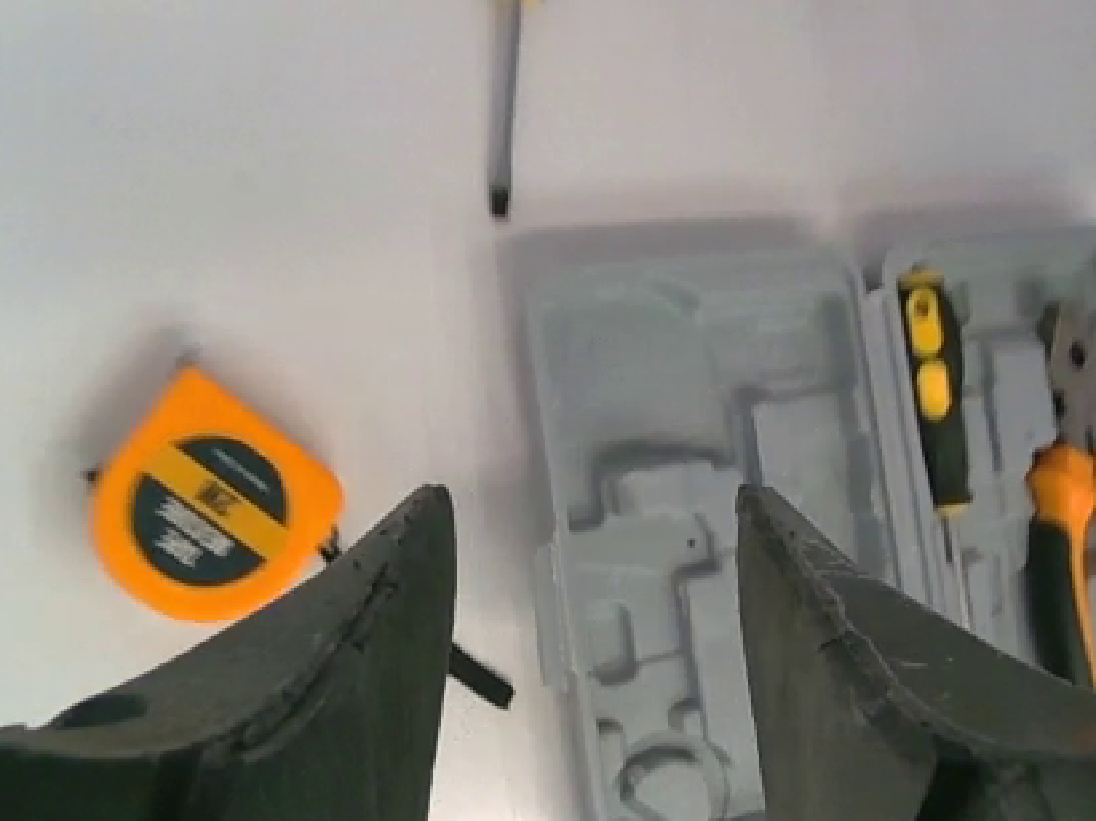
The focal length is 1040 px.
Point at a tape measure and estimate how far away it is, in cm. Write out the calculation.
Position in the image: (212, 506)
Edge pixels: (140, 597), (273, 429)
Apparent size = √((273 - 140)² + (597 - 429)²) = 214 px
True size ≈ 5.5 cm
Distance = focal length · true size / apparent size = 1040 · 5.5 / 214 = 26.7 cm
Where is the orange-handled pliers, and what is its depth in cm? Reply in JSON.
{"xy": [1091, 472], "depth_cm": 38.6}
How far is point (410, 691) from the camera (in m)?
0.113
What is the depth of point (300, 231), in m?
0.313
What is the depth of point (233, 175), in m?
0.307
